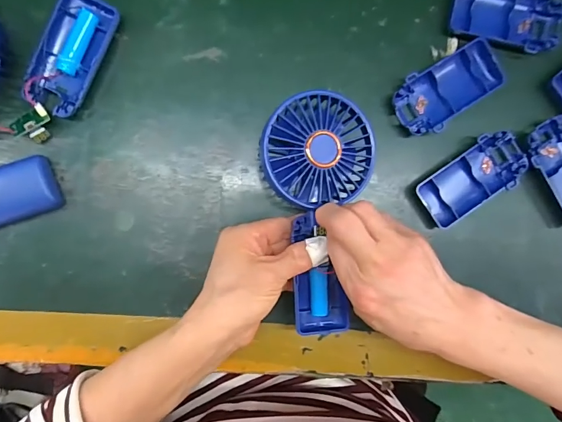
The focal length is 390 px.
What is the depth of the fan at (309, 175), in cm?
30.5
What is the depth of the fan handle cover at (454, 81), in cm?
33.5
